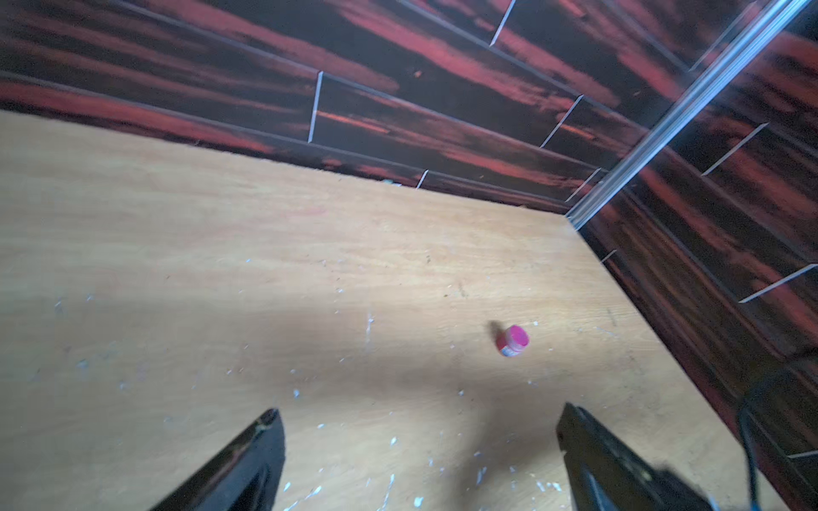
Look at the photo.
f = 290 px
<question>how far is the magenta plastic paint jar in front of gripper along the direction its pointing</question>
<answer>23.9 cm ahead.</answer>
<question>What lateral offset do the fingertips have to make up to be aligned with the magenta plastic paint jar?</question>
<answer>12.8 cm right to line up with the magenta plastic paint jar.</answer>
